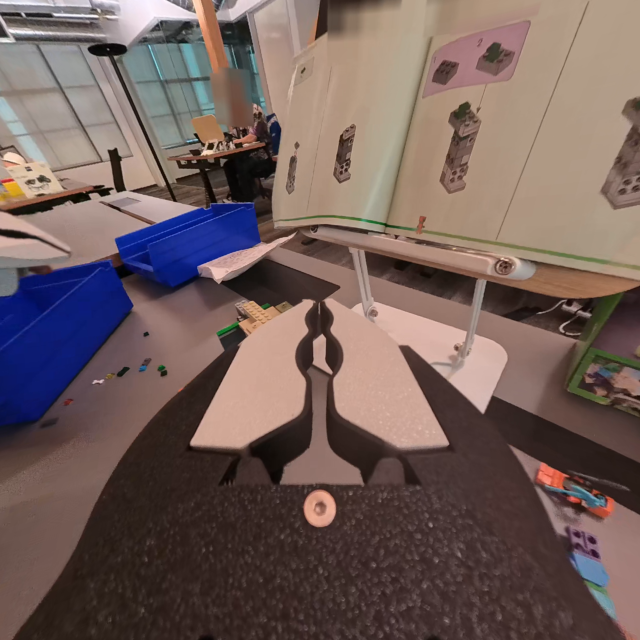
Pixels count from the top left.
What's the range from the camera to pixel [372, 416]? Reply in plain English. 7 cm from the camera.
Compared with pixel [191, 338], is pixel [88, 24] farther from the camera? Write 1 for yes and 0 for no. 1
Work out how far pixel [3, 18] is from the camera's viewpoint. Reply in plain English. Around 388 cm.
closer one? pixel [486, 171] / pixel [116, 301]
Reply in plain English. Pixel [486, 171], by the look of it.
How far from the camera would you say pixel [587, 451] is? Reply in plain English. Estimated at 24 cm.
Determine the distance from pixel [116, 301] to pixel [191, 338]. Reply in plain English. Somewhere around 19 cm.
For the log: distance between pixel [88, 24] and pixel [3, 18]? Reply in plain English. Just about 108 cm.
